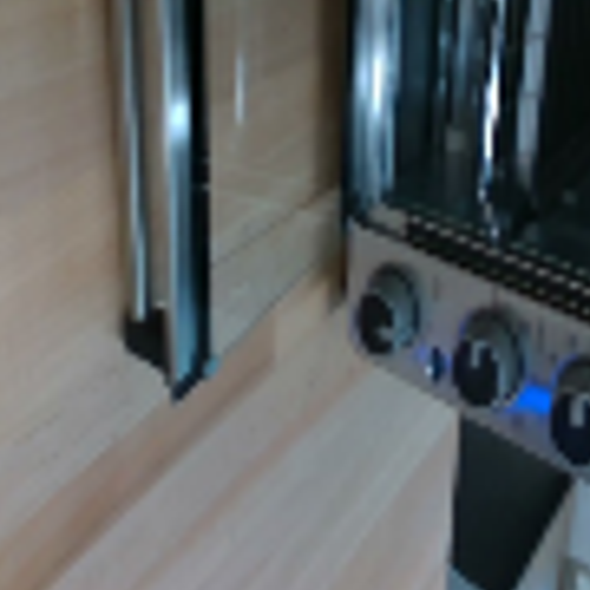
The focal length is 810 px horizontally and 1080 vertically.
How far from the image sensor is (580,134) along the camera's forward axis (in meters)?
0.562

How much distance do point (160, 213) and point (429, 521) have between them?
0.511 metres

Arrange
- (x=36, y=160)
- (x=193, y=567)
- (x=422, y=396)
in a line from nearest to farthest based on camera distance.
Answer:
(x=36, y=160) < (x=193, y=567) < (x=422, y=396)

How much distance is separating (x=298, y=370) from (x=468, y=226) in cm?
13.4

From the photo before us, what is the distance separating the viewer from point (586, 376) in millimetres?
440

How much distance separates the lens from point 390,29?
19.26 inches

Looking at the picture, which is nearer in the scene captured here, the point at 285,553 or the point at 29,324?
the point at 29,324

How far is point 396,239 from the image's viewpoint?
1.657ft

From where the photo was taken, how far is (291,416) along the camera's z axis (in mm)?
548

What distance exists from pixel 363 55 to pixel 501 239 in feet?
0.377

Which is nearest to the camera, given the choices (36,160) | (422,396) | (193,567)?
(36,160)

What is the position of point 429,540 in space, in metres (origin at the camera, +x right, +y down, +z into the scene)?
(0.131, 0.180, 0.798)

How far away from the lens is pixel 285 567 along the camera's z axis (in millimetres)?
581

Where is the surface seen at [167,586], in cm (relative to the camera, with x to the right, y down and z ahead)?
(-7.4, 12.7, 47.0)

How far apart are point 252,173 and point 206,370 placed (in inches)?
4.16

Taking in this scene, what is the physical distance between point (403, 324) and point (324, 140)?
99 mm

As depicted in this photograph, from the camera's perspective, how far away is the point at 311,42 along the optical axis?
47.9cm

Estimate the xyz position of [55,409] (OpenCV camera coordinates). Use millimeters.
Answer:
(-111, 40, 375)

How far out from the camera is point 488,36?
54.6 cm

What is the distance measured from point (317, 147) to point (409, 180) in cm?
7.0

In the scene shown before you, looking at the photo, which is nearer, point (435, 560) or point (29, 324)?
point (29, 324)

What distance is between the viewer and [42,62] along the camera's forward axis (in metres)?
0.333

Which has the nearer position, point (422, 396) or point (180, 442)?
point (180, 442)
